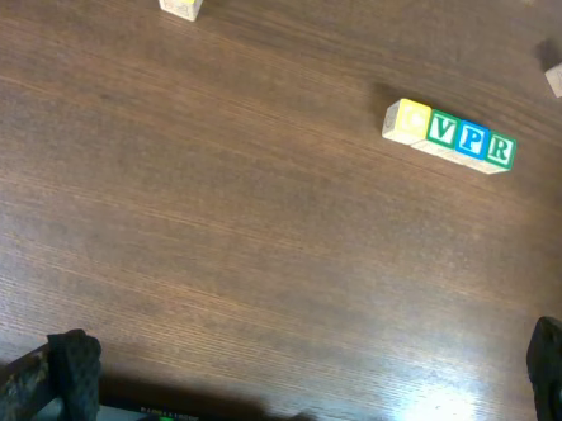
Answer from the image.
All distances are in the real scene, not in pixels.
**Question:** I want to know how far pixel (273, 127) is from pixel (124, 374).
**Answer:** Roughly 9.3 in

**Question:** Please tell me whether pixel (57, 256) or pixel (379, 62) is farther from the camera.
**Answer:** Pixel (379, 62)

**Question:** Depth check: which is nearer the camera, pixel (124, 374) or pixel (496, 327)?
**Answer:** Pixel (124, 374)

